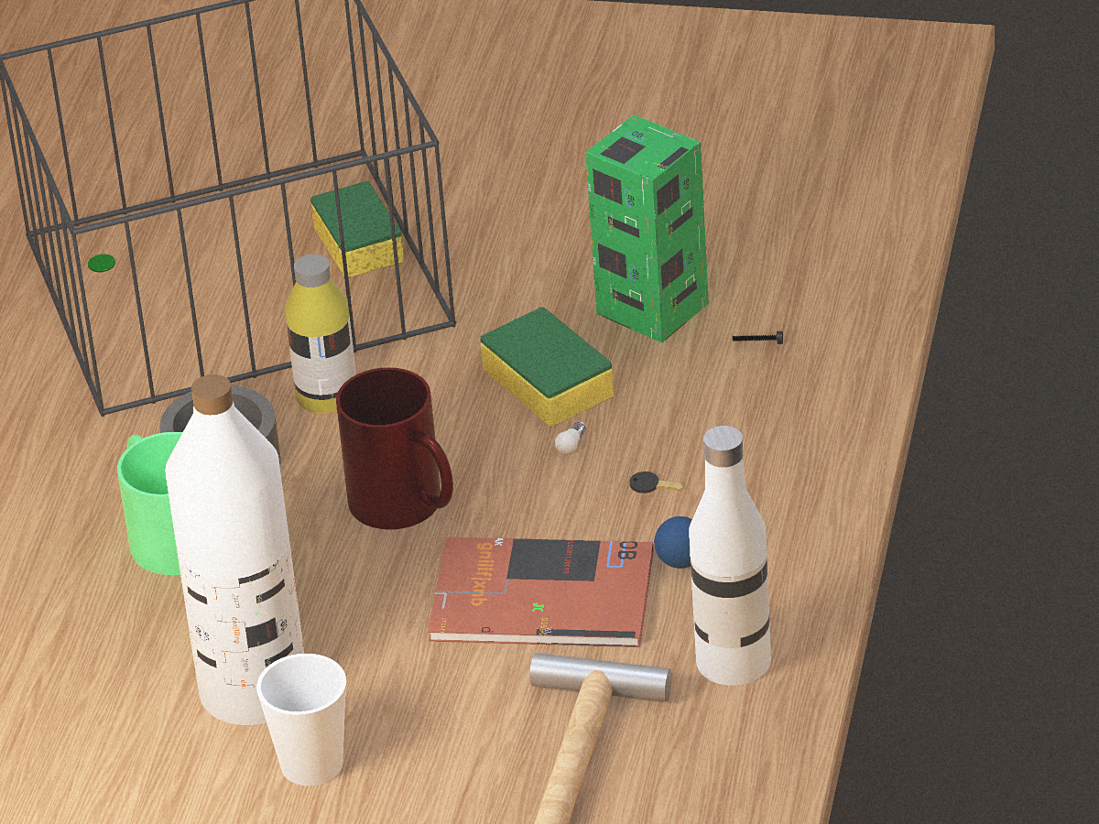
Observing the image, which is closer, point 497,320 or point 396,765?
point 396,765

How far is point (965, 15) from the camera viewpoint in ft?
18.390

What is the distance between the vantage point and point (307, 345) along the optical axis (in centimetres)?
378.3

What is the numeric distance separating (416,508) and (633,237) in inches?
12.62

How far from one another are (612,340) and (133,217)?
445 mm

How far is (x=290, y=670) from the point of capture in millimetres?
3463

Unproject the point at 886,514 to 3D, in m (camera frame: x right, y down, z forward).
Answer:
(0.280, 0.085, 3.680)

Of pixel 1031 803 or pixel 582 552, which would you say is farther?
pixel 1031 803

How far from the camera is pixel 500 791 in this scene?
11.323 feet

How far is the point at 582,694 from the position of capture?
11.471 ft

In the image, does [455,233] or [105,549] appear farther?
[455,233]

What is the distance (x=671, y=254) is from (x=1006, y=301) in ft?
4.526

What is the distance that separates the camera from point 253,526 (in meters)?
3.405

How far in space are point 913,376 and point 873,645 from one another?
0.926 meters

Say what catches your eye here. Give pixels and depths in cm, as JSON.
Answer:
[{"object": "box", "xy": [647, 227], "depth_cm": 380.1}, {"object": "sponge", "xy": [547, 366], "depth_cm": 379.9}]

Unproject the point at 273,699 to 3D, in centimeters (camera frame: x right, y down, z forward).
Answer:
(-21.6, 22.5, 346.2)

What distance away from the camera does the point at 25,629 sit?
3.634 metres

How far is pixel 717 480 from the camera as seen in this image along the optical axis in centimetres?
341.5
